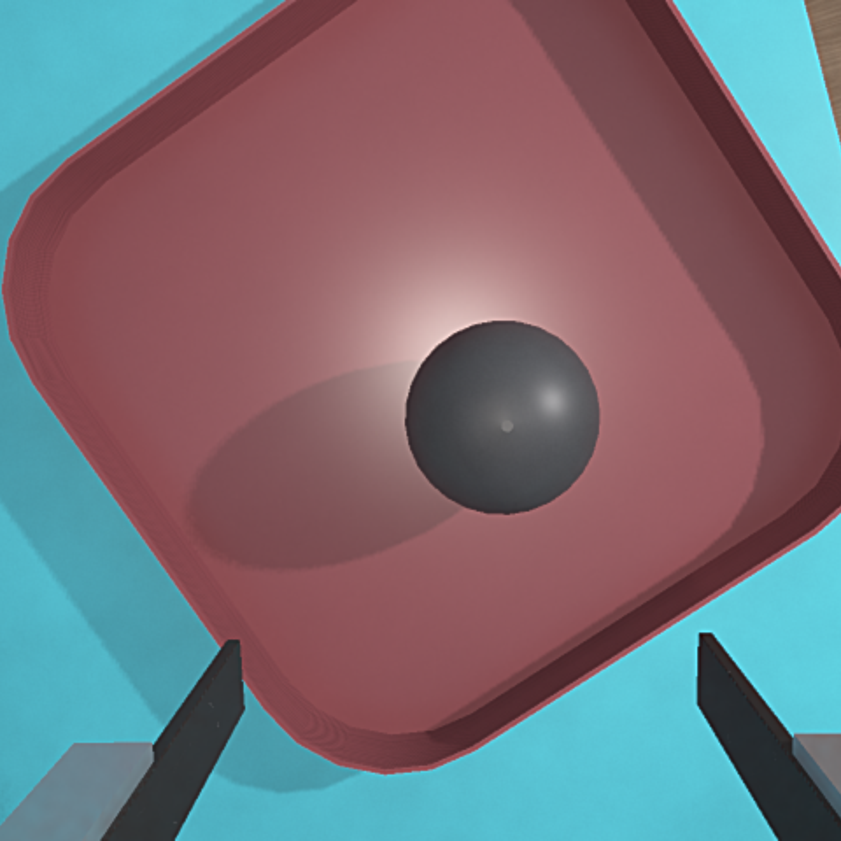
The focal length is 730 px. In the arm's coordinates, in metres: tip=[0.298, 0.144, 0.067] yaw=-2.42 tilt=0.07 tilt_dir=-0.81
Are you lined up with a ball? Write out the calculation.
Ball: at (501, 417)
Where the gripper would land: (466, 532)
Gap right in the picture ≈ 0.012 m
Gap up in the picture ≈ 0.053 m
Picture right, in the arm's axes = (cos(yaw), sin(yaw)) = (cos(-2.42), sin(-2.42)) = (-0.751, -0.661)
Picture up, in the arm's axes = (-sin(yaw), cos(yaw)) = (0.661, -0.751)
Move = gap right · picture right + gap up · picture up = 0.012 · (-0.751, -0.661) + 0.053 · (0.661, -0.751) = (0.026, -0.048) m
New position = tip + move = (0.298, 0.144) + (0.026, -0.048) = (0.324, 0.096) m
Length of the move = √(0.026² + (-0.048)²) = 0.055 m
Lined up (within 0.02 m)? 0.055 ≥ 0.02, so no
